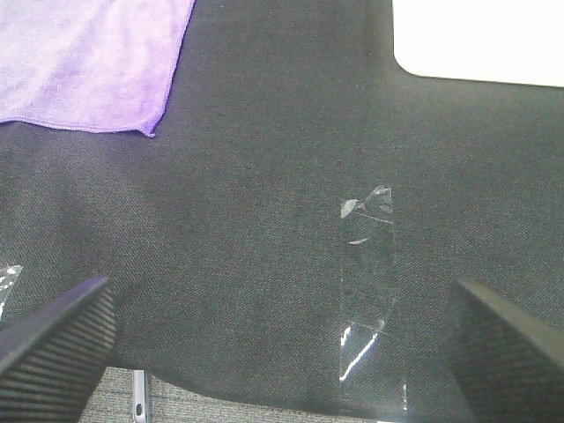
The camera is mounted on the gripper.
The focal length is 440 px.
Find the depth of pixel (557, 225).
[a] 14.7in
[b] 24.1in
[a] 14.7in
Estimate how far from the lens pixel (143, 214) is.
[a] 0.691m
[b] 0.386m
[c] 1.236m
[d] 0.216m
[b] 0.386m
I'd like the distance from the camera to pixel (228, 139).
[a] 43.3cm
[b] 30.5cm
[a] 43.3cm
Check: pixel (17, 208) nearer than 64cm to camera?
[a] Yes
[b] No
[a] Yes
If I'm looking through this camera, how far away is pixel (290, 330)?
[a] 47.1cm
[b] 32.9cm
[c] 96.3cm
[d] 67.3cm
[b] 32.9cm
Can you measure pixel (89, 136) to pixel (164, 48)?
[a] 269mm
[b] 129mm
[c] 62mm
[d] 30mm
[b] 129mm
